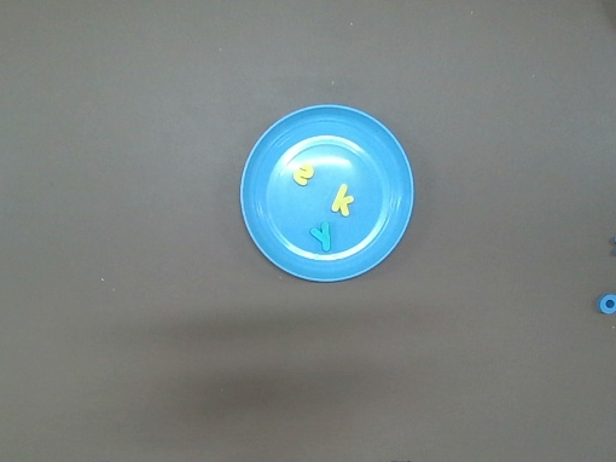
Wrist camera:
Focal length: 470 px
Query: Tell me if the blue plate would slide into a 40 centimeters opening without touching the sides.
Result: yes
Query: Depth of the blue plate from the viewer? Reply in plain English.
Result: Roughly 55.2 centimeters.
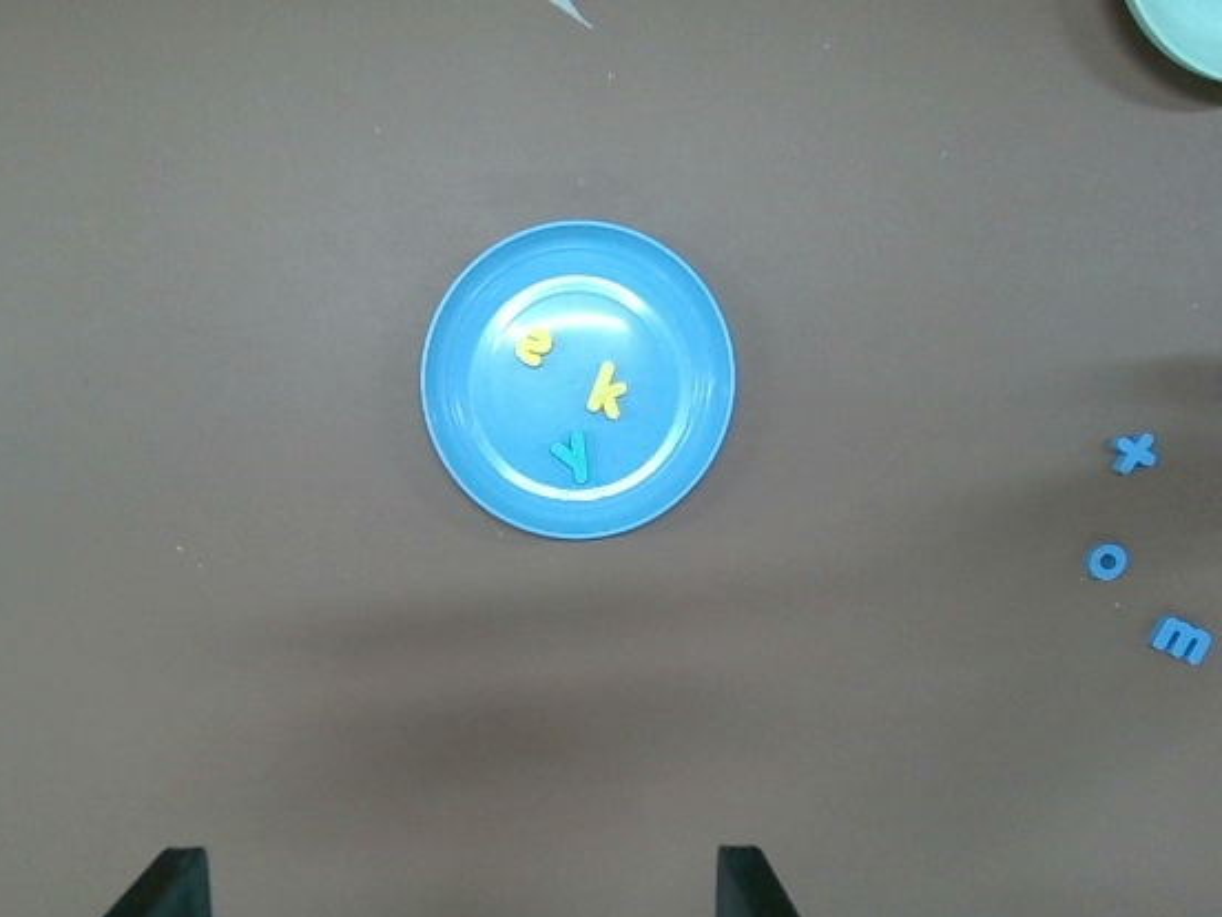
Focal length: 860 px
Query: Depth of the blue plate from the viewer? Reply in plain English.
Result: Roughly 55.7 centimeters.
